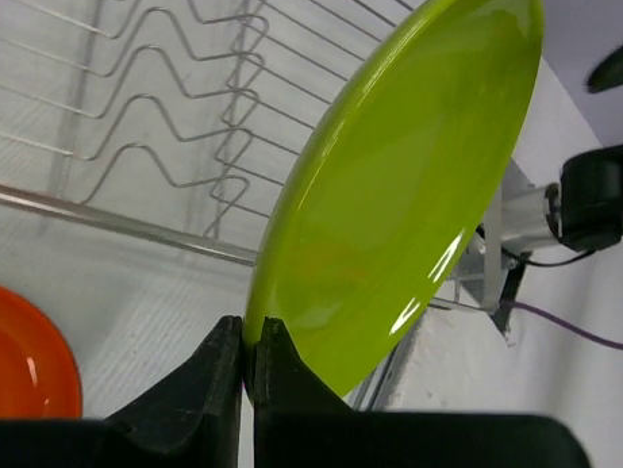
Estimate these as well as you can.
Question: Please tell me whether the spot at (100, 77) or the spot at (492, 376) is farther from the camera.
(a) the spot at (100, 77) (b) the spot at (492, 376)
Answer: b

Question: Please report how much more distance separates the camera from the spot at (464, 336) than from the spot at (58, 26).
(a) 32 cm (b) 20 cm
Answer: b

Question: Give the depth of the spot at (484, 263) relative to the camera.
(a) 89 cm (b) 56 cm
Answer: b

